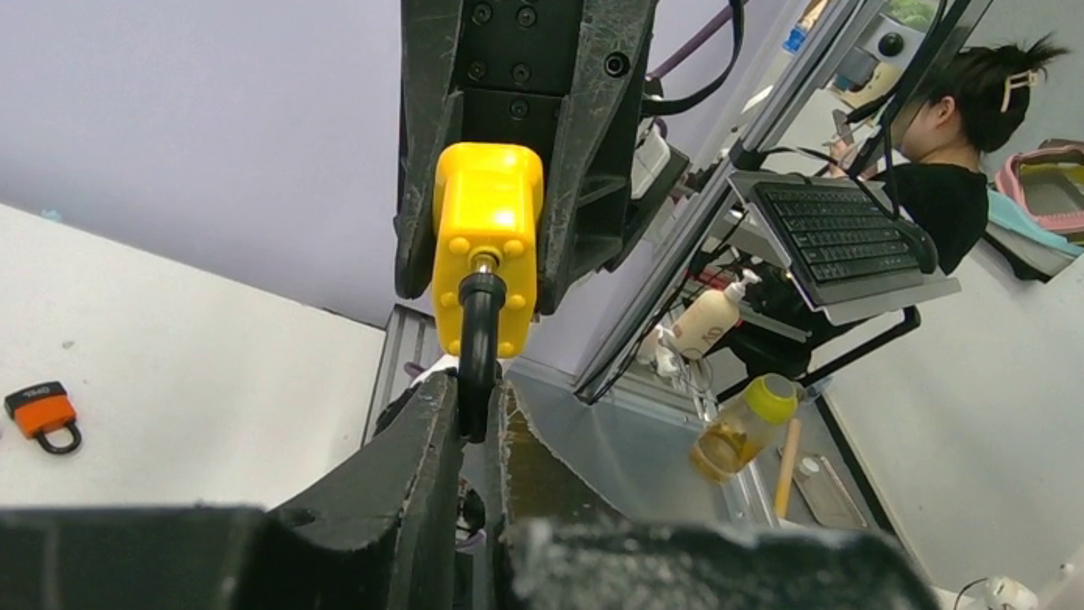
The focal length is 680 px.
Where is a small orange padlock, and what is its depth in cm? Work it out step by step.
Pixel: (41, 409)
Edges: (28, 387), (63, 455)
Size in the image = √((63 − 28)² + (455 − 387)²) = 76 px
Actual size ≈ 7.0 cm
Depth = focal length × actual size / size in the image = 680 × 7.0 / 76 = 62.6 cm
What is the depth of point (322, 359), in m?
0.816
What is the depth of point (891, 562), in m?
0.033
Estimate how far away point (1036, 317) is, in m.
2.115
